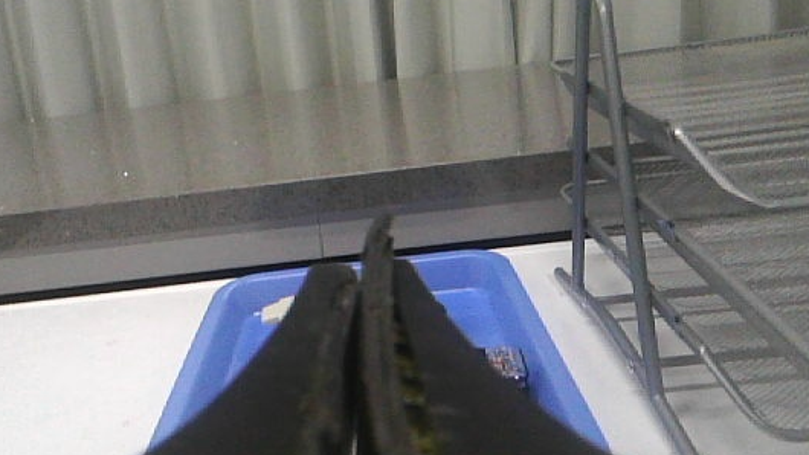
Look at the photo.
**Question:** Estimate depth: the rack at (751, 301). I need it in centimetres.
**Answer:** Approximately 34.0 cm.

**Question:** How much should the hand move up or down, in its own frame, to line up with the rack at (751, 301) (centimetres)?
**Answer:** Down by 11.5 cm.

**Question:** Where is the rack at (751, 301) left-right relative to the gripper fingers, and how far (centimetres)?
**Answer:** Right by 17.9 cm.

